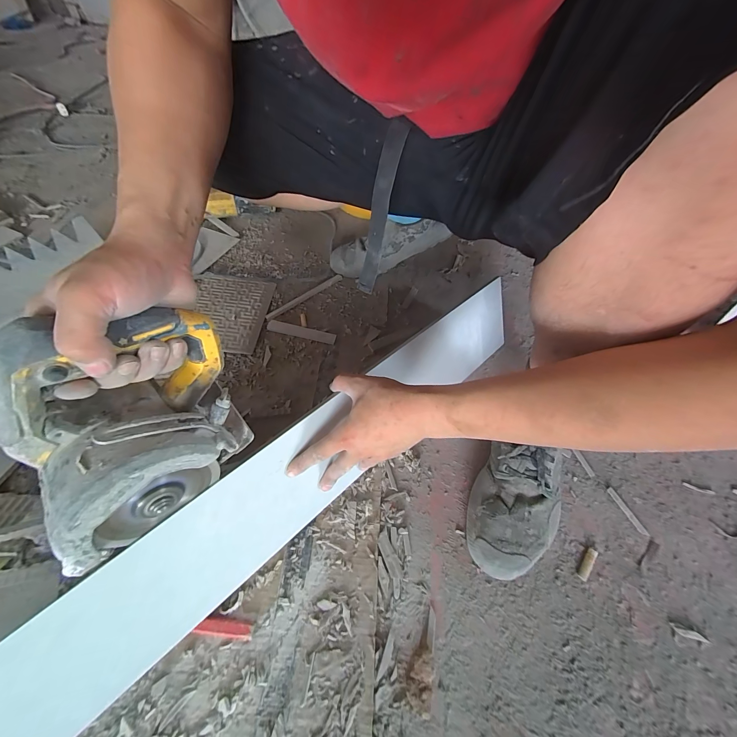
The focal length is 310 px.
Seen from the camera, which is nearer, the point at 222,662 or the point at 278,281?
the point at 222,662

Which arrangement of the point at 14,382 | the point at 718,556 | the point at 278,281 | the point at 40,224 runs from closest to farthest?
the point at 14,382
the point at 718,556
the point at 278,281
the point at 40,224

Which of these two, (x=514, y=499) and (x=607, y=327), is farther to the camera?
(x=514, y=499)

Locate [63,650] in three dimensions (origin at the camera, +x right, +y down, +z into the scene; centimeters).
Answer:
(-25.7, 23.7, 26.2)

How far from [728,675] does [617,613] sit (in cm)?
10.7

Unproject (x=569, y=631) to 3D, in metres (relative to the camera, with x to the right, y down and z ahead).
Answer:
(0.222, 0.290, 0.343)

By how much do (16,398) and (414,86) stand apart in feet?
0.972

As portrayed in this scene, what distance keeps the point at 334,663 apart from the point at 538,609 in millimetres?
232

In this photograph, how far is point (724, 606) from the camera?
0.351m

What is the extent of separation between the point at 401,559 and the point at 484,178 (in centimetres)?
42.7

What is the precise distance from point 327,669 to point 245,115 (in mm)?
621

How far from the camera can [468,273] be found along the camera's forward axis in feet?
2.244

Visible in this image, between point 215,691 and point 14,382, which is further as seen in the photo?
point 215,691

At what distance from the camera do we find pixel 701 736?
302mm

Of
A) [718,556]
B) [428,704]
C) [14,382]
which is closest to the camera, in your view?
[14,382]

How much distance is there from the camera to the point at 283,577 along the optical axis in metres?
0.361

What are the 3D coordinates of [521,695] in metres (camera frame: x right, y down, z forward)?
(0.155, 0.331, 0.315)

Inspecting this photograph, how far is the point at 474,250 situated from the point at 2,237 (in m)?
1.069

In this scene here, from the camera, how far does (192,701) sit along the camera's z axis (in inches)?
12.10

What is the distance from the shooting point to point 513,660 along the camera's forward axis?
1.078 ft

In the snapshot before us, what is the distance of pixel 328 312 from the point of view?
0.588 m

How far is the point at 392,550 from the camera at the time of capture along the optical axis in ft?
1.233

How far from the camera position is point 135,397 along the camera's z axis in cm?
25.8
